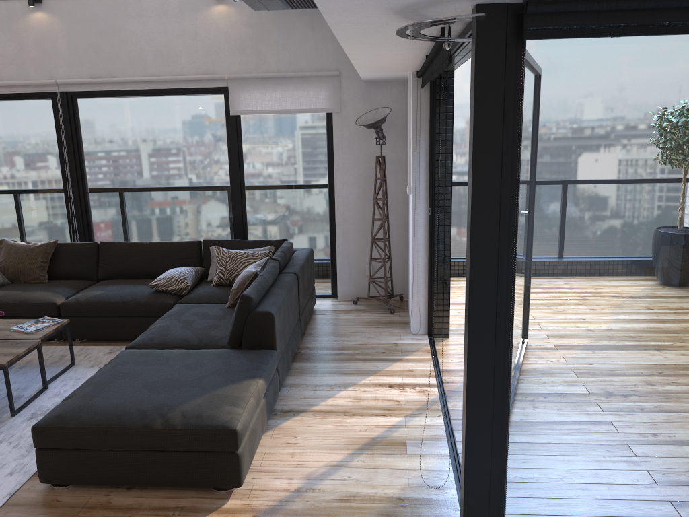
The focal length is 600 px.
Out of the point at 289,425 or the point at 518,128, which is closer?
the point at 518,128

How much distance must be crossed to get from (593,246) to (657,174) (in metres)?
0.31

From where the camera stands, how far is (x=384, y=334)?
4.89 metres

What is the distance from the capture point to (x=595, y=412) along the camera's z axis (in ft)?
7.34

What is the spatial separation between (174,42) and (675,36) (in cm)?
458

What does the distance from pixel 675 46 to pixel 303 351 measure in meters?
3.28

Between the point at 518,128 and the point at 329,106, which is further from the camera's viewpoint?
the point at 329,106

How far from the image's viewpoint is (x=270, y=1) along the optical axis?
3850 millimetres

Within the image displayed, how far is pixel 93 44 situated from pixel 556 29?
4.89 meters

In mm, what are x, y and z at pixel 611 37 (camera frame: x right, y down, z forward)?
(865, -745, 1930)

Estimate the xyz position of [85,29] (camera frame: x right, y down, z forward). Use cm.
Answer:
(-237, -218, 547)

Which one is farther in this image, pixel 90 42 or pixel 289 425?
pixel 90 42

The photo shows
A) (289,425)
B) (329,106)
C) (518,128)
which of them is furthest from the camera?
(329,106)

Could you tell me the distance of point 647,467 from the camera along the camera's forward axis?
2274 millimetres

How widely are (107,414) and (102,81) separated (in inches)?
149

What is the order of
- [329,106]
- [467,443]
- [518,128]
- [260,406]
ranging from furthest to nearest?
[329,106]
[260,406]
[467,443]
[518,128]

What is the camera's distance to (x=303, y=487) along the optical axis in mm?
2860

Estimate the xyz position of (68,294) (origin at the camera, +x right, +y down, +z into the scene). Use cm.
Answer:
(-233, 23, 503)

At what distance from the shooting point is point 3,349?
377cm

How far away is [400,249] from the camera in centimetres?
574

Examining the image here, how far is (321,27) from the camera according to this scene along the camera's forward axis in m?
5.32

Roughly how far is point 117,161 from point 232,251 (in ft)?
5.64

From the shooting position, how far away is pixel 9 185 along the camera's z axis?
596 centimetres
